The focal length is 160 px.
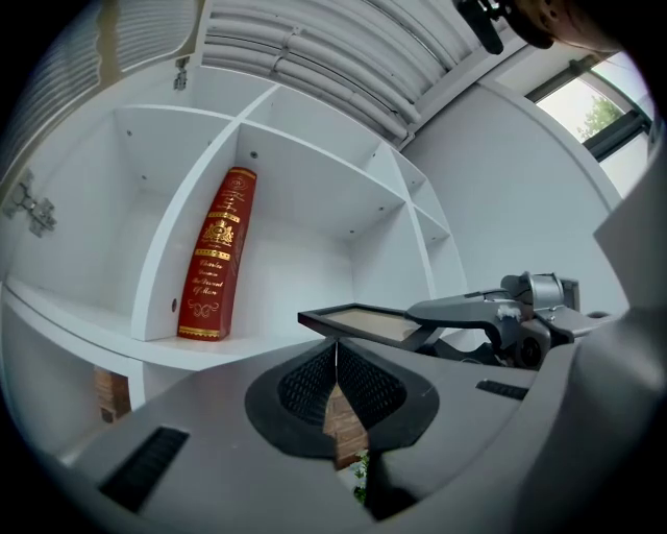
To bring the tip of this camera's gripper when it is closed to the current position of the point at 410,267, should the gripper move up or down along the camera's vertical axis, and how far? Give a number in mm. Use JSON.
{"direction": "up", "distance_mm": 47}

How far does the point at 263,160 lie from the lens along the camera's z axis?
252mm

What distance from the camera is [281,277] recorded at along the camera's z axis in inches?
15.31

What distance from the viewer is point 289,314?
0.370 m

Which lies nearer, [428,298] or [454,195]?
[428,298]

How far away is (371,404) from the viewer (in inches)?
2.80

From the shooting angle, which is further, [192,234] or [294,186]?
[294,186]

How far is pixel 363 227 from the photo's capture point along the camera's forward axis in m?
0.477

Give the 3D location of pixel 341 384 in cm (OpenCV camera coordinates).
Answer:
(0.5, 8.7, 9.8)

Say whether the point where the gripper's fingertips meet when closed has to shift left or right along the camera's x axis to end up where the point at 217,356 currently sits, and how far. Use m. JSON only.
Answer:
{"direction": "left", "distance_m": 0.100}

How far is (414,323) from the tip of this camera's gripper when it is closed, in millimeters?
84

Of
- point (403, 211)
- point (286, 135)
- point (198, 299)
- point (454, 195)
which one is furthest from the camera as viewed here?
point (454, 195)

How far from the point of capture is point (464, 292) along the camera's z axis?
43.8 centimetres

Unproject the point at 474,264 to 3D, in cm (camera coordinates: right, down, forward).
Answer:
(74.5, -0.2, 68.0)

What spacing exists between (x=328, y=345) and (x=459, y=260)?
1.951 ft

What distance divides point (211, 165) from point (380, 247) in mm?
402

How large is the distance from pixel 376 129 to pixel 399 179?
0.943 meters

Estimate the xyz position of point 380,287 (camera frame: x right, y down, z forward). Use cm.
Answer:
(12.0, 5.9, 40.0)

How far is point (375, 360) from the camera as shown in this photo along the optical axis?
7.6 centimetres

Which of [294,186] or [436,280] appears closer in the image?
[294,186]

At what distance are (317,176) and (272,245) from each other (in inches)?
8.26

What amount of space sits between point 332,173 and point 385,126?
106.3 centimetres

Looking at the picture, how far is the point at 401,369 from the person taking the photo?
65 mm

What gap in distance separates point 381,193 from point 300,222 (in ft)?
0.772

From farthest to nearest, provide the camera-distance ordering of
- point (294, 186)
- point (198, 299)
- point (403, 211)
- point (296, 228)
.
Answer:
point (296, 228)
point (403, 211)
point (294, 186)
point (198, 299)

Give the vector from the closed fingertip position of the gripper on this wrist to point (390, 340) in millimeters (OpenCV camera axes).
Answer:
(40, 12, 14)

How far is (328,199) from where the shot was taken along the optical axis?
0.365 metres
